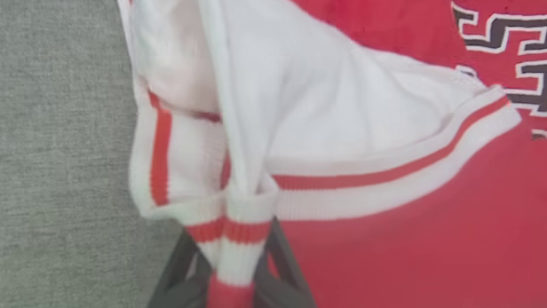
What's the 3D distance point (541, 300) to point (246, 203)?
6.7 inches

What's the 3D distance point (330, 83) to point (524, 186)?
5.0 inches

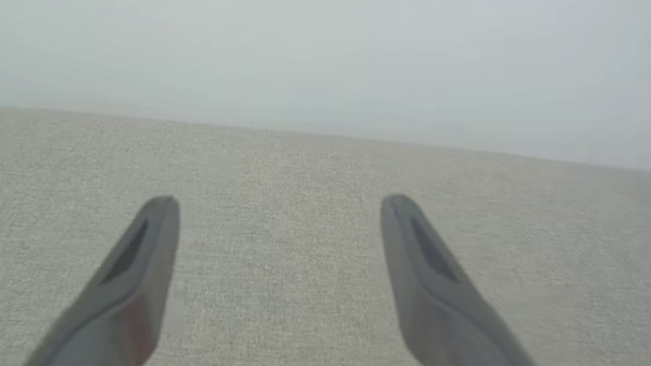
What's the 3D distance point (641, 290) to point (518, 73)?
14.1 inches

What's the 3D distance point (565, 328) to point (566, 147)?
18.0 inches

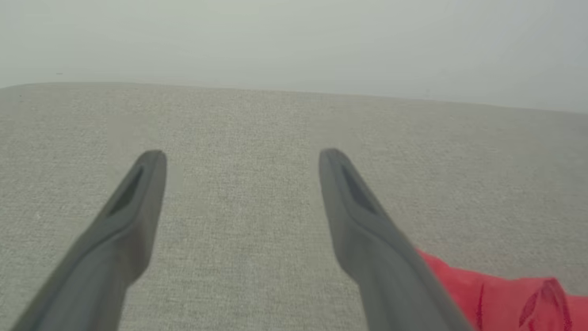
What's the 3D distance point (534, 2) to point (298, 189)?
20.9 inches

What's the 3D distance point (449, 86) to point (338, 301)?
21.0 inches

